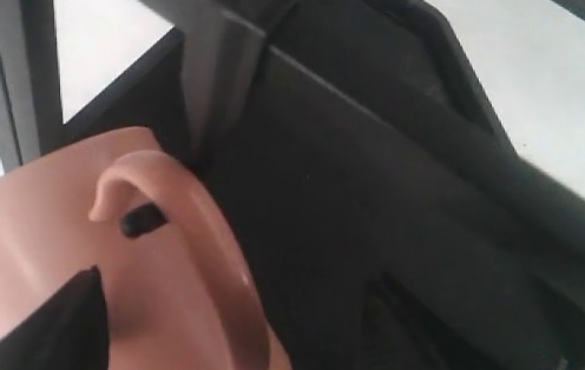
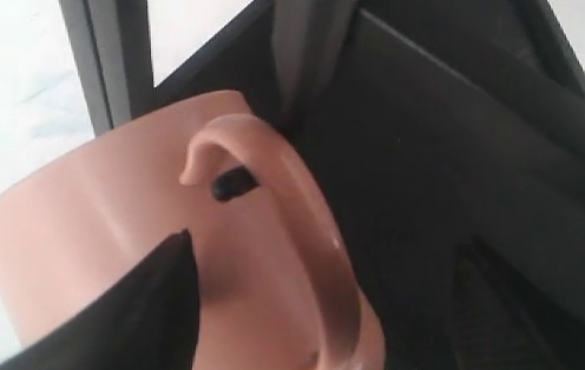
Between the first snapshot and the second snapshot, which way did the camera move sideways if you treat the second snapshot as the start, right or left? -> Right
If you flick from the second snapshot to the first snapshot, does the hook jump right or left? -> Left
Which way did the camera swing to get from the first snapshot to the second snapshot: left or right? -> Left
